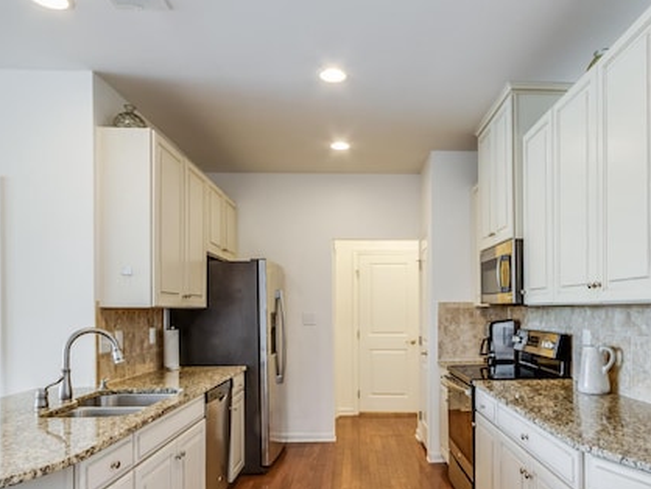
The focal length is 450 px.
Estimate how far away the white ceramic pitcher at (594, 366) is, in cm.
228.9
